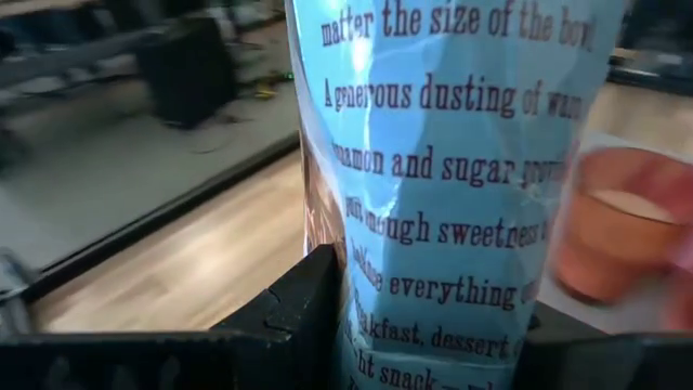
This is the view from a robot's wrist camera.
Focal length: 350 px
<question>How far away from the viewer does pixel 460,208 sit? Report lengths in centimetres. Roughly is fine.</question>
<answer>5 centimetres</answer>
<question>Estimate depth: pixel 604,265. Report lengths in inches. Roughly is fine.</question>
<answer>10 inches</answer>
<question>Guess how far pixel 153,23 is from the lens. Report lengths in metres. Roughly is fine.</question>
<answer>2.52 metres</answer>
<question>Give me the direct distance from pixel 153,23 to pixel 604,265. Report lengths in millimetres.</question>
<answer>3081 millimetres</answer>
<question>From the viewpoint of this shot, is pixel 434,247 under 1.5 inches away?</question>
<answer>no</answer>
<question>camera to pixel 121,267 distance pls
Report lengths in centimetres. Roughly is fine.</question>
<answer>38 centimetres</answer>
